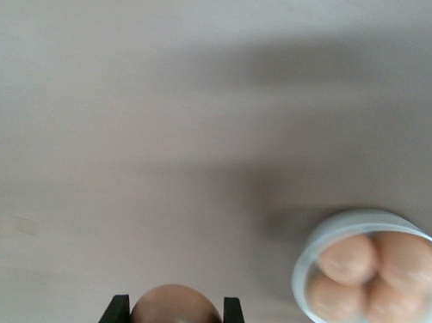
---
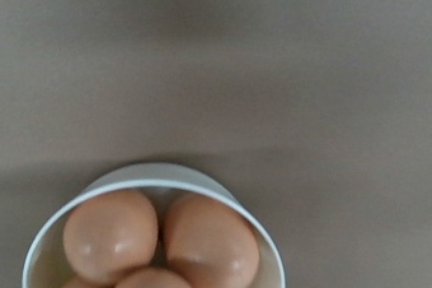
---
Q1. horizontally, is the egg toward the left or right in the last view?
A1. Left.

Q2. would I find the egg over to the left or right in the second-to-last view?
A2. Right.

